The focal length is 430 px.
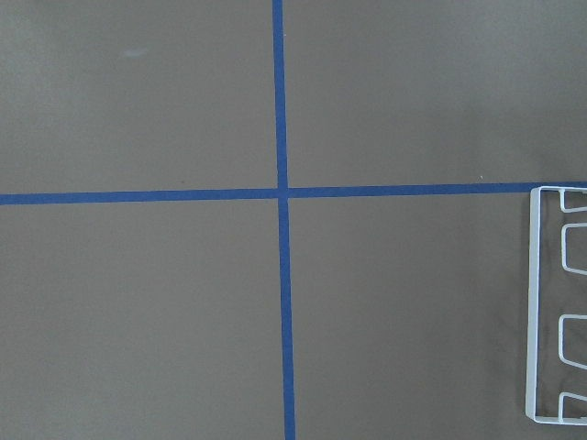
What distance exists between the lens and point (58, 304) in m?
0.407

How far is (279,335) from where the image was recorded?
41.5cm

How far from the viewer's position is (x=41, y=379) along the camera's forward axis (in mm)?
403

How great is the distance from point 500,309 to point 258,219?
258 millimetres

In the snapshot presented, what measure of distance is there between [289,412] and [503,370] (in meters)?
0.216

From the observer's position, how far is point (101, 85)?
0.420 metres

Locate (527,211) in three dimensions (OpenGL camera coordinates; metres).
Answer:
(0.238, 0.011, -0.433)

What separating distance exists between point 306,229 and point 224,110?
0.474 ft

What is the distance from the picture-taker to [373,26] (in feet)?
1.433

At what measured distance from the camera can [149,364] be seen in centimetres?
40.8

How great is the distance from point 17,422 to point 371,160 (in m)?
0.422

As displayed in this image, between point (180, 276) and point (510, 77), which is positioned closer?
point (180, 276)

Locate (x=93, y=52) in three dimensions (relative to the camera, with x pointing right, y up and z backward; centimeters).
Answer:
(-19.9, 16.8, -42.1)

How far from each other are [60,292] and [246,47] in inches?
11.87

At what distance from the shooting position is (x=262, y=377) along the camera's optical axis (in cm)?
41.2

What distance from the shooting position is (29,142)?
0.414 meters

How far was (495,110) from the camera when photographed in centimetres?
43.8

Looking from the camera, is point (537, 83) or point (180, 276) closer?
point (180, 276)

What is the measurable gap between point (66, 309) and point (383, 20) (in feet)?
1.400

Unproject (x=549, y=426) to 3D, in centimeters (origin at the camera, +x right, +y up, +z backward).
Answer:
(25.5, -20.4, -42.1)
